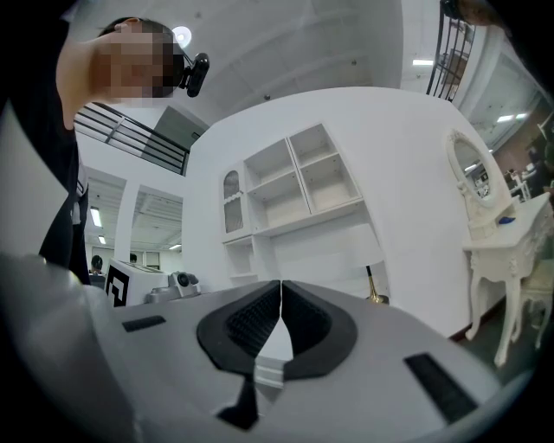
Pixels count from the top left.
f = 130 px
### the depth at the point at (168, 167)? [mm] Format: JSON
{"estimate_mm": 2100}

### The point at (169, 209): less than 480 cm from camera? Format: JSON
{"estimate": true}

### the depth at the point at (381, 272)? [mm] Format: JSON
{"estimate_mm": 596}

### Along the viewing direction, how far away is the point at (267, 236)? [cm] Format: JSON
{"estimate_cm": 95.1}

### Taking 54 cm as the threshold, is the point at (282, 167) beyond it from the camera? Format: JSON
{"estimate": true}

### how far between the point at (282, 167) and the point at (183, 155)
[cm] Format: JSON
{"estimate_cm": 268.1}

